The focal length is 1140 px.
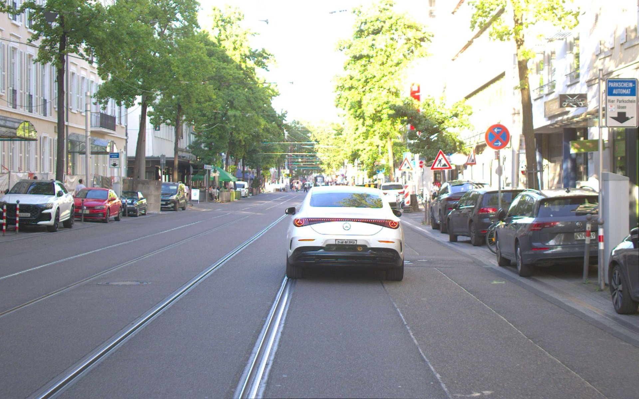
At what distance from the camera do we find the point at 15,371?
9201 mm

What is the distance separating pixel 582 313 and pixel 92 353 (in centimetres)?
658

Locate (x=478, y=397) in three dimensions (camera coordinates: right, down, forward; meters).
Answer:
(1.18, 1.47, 8.32)

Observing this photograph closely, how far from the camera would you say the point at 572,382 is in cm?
900

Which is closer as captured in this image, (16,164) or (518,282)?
(518,282)

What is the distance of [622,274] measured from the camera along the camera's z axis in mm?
14058

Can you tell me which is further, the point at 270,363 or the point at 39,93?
the point at 39,93

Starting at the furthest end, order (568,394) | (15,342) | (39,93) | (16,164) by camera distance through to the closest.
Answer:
1. (39,93)
2. (16,164)
3. (15,342)
4. (568,394)

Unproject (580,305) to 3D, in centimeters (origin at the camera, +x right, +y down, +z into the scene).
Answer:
(346, 144, 1497)

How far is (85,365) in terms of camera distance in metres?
9.60

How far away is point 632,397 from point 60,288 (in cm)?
1005

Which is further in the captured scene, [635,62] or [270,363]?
[635,62]

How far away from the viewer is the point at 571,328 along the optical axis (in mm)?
12401

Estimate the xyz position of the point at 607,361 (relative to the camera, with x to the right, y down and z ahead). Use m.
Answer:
(2.56, 1.46, 10.05)

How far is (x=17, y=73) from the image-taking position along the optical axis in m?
52.1

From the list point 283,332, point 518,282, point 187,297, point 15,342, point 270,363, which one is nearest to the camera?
point 270,363

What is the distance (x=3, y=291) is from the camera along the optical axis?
52.9ft

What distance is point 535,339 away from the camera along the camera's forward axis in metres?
11.4

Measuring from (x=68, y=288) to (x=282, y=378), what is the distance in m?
8.26

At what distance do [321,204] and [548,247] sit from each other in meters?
3.91

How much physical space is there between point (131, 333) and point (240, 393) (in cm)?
351

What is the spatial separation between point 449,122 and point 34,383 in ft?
121

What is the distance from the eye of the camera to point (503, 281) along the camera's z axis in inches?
718
